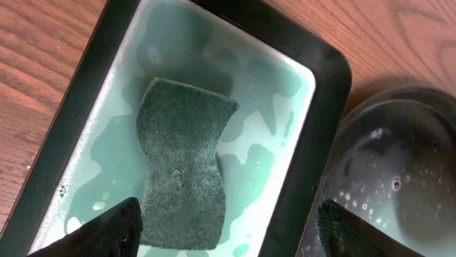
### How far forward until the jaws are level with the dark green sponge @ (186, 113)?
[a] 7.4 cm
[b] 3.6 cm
[a]

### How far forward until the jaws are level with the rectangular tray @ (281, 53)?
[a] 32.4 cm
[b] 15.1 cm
[b]

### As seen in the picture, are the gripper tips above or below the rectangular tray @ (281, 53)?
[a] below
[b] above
[a]

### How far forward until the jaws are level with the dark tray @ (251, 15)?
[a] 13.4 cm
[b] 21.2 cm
[a]

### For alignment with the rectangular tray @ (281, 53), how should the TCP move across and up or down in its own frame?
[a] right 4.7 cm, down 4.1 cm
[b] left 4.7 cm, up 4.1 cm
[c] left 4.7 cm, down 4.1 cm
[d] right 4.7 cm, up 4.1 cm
[d]

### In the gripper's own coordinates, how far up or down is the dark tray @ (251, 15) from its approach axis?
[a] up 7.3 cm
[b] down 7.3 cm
[a]

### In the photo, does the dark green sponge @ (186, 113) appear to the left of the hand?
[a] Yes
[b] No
[a]

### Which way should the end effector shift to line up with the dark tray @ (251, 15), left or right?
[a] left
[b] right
[b]

